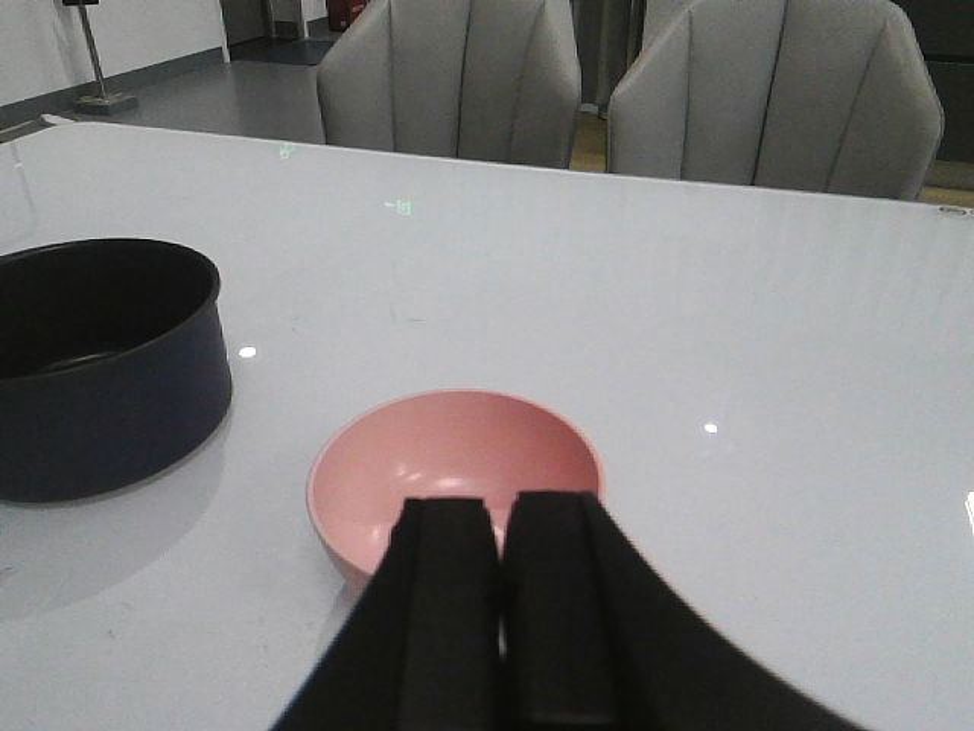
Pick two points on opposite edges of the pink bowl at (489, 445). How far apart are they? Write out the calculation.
Real size ≈ 14.1 cm
Edge pixels: (311, 513), (579, 431)
Size in the image = √((579 - 311)² + (513 - 431)²) = 280 px
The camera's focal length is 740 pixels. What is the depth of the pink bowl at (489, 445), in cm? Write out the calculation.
Depth = focal length × real size / size in the image = 740 × 14.1 / 280 = 37.3 cm
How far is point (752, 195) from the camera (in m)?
0.808
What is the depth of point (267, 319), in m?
0.591
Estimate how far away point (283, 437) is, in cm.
46.2
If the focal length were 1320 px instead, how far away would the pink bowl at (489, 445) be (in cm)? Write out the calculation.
Depth = focal length × real size / size in the image = 1320 × 14.1 / 280 = 66.5 cm
